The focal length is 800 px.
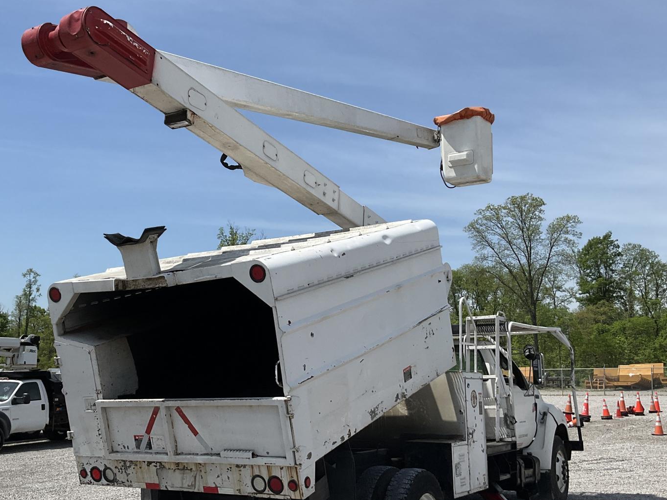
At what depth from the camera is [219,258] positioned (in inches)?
258

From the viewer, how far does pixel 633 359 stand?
2405 inches

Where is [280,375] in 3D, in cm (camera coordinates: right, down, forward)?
(-37, 89, 561)

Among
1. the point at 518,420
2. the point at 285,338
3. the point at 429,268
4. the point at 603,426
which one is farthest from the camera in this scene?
the point at 603,426

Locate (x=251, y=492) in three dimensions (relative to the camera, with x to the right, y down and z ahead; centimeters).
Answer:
(-60, 179, 579)

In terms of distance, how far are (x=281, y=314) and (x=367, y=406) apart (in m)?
1.35

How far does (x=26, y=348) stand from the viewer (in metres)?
26.7

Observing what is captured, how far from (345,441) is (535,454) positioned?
4737 millimetres

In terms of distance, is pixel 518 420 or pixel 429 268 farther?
pixel 518 420

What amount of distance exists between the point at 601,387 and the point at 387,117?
38560 mm

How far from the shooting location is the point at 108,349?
22.1 feet

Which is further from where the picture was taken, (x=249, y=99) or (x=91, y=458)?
(x=249, y=99)

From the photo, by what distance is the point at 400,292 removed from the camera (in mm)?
7159

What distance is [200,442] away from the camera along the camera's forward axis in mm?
6014

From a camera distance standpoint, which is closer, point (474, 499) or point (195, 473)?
point (195, 473)

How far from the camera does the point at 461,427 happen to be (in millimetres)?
7877

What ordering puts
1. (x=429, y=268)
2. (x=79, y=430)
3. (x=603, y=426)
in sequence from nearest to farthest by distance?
(x=79, y=430), (x=429, y=268), (x=603, y=426)

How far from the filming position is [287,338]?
18.3 feet

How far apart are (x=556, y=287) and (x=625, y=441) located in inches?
1685

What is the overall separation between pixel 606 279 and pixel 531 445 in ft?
234

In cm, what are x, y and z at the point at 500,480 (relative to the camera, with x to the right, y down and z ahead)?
(193, 267, 927)

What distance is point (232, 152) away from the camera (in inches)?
288

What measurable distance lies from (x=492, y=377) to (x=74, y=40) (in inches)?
231
